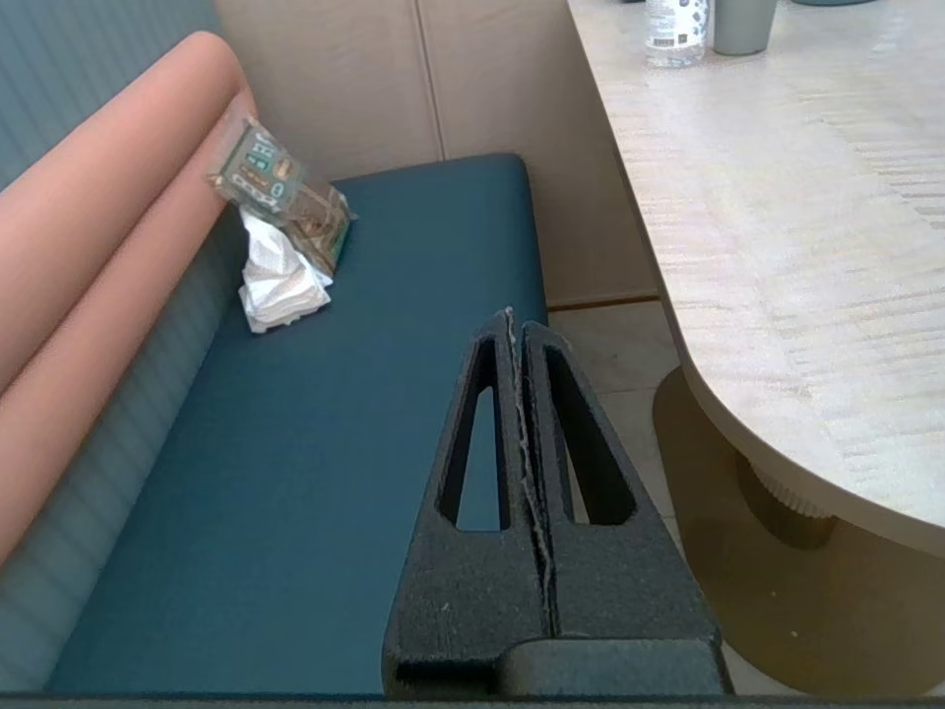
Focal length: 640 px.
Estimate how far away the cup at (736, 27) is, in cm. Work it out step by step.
True span ≈ 6.5 cm
Edges: (714, 27), (770, 27)
Apparent span = 770 − 714 = 56 px
Depth = focal length × true span / apparent span = 640 × 6.5 / 56 = 74.3 cm
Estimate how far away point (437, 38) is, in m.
1.387
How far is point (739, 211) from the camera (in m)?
0.512
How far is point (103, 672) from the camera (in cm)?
66.1
